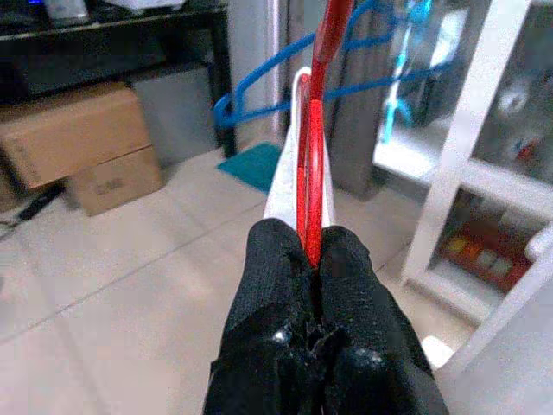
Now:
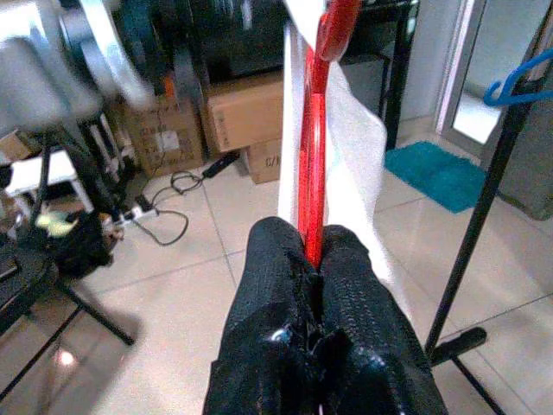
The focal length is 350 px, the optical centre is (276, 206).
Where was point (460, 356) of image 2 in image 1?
hidden
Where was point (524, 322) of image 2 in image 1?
hidden
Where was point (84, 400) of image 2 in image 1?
out of view
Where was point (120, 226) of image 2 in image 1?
out of view
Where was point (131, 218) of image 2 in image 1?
out of view
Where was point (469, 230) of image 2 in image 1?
hidden
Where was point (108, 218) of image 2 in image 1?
out of view
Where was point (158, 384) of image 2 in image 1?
out of view
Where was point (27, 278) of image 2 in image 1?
out of view
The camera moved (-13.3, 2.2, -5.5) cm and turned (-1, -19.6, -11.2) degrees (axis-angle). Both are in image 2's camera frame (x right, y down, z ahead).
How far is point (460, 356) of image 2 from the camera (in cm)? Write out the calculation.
In image 1: hidden, so can't triangulate
Estimated depth ≈ 89.3 cm
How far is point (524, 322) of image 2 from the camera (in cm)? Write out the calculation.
In image 1: hidden, so can't triangulate
Estimated depth ≈ 94.5 cm
